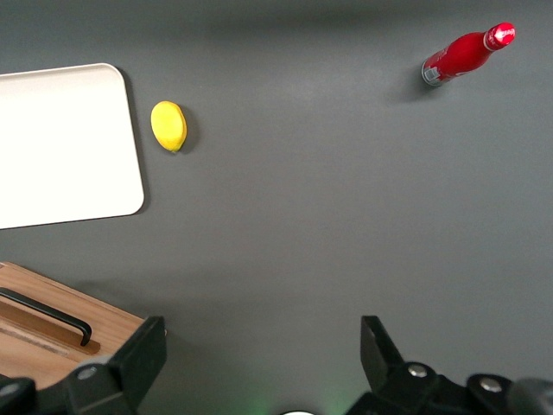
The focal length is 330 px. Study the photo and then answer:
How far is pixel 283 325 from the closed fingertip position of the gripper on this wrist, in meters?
0.542

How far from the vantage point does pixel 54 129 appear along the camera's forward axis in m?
0.605

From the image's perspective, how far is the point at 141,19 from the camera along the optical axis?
581 mm

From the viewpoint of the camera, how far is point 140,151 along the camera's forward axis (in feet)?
2.015

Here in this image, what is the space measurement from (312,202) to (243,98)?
229mm

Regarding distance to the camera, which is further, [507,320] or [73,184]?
[507,320]

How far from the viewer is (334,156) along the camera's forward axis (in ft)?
2.034

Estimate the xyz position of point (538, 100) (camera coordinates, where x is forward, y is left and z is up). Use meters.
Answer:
(0.611, -0.479, 0.199)

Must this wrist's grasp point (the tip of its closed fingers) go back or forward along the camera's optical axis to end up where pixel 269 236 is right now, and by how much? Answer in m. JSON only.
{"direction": "forward", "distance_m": 0.485}

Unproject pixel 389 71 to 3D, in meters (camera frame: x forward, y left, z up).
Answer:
(0.600, -0.197, 0.248)

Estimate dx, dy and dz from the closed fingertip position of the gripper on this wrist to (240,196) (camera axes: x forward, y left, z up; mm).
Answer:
(473, 65, 75)

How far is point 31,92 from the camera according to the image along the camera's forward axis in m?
0.596

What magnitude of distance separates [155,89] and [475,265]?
69.7cm

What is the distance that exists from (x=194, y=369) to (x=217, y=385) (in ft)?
0.187

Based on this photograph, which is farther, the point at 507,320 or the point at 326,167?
the point at 507,320

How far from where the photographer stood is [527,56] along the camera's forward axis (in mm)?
600

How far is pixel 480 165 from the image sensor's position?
0.626 m

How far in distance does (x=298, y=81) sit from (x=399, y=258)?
38.6cm

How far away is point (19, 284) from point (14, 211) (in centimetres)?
14.2

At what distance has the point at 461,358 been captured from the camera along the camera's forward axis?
0.681m

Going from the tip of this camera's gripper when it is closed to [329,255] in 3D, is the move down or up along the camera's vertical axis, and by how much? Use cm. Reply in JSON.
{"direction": "down", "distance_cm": 3.9}

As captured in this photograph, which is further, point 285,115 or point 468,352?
point 468,352

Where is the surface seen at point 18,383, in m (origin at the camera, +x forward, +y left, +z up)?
(0.096, 0.076, -0.051)

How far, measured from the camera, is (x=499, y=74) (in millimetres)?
604

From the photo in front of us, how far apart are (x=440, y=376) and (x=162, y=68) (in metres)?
0.635
